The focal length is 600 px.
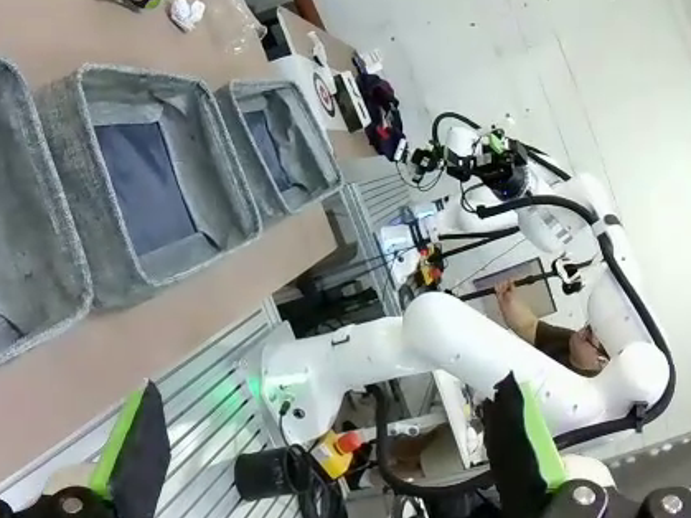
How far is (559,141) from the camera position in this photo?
338.4cm

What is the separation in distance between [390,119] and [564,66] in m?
1.359

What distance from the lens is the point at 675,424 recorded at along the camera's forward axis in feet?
11.427

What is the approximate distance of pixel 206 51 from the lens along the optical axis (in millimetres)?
946

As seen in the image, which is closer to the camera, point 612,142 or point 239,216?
point 239,216

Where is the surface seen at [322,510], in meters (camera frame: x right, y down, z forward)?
(-0.037, 0.472, 1.059)

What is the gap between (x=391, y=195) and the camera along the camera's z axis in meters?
2.494

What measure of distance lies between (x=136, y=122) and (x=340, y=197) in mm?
1285

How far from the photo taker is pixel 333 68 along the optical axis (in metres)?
2.367

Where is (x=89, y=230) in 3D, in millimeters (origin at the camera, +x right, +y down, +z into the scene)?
(-229, -25, 503)

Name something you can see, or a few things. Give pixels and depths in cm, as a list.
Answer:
- baskets (9, 183): 43.3 cm

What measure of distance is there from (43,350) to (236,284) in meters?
0.371

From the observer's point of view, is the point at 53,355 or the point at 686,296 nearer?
the point at 53,355

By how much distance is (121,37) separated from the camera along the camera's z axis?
0.715m

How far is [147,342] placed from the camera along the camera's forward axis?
0.605 metres

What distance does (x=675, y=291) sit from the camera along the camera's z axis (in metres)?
3.326

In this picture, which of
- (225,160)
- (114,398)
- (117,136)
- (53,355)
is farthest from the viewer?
(225,160)

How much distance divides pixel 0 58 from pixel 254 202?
411 millimetres
